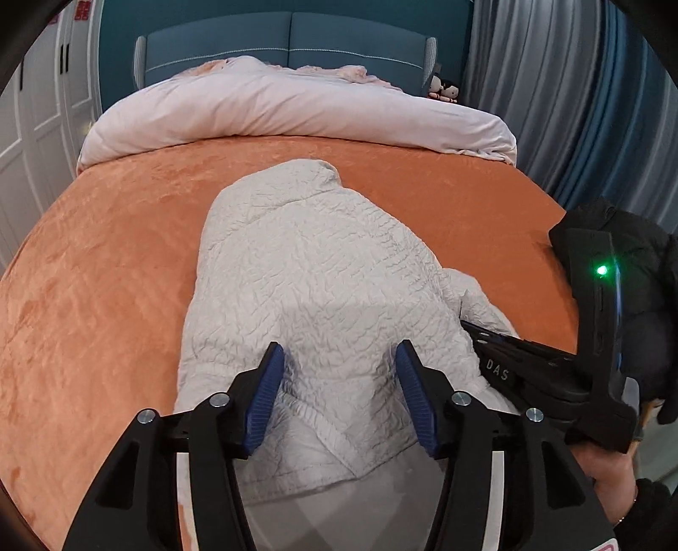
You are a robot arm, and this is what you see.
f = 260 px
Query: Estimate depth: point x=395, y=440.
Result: The camera is 10.4 cm from point x=395, y=440.
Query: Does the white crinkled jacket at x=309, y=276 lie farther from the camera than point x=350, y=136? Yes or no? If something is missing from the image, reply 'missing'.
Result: no
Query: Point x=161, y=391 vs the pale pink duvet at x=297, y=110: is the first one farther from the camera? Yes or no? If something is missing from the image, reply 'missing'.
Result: no
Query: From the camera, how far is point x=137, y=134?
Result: About 51.1 cm.
